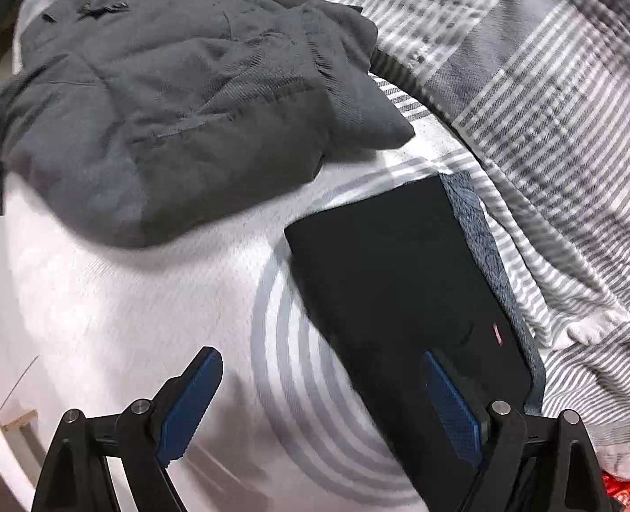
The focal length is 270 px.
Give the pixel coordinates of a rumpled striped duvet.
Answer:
[563,149]

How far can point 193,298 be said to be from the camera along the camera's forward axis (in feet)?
0.488

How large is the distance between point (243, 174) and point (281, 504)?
0.202m

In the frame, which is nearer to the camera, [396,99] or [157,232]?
[157,232]

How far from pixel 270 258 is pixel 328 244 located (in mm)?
38

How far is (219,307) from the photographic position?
0.152 m

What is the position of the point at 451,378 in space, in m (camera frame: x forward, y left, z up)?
(0.079, -0.047, -0.041)

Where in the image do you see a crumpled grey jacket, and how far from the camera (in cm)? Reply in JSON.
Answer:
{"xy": [162, 104], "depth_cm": 13.1}

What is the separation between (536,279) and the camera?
0.871 feet

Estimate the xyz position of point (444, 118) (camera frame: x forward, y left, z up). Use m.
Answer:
(0.277, -0.155, 0.168)

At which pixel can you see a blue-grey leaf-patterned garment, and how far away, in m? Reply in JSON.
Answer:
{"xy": [483, 247], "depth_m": 0.208}

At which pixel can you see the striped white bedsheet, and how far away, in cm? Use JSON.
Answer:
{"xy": [140, 309], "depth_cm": 13.8}

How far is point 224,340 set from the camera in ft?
0.480

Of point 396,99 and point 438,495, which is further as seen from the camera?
point 396,99

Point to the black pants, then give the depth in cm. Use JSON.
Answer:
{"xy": [389, 282], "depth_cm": 17.6}

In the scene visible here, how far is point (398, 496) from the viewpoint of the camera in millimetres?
138

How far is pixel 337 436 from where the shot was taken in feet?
0.470

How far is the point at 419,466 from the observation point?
0.141 metres

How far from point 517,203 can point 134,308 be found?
387mm

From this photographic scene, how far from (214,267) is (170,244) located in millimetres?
33

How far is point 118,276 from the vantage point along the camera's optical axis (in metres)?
0.140

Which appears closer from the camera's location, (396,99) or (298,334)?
(298,334)
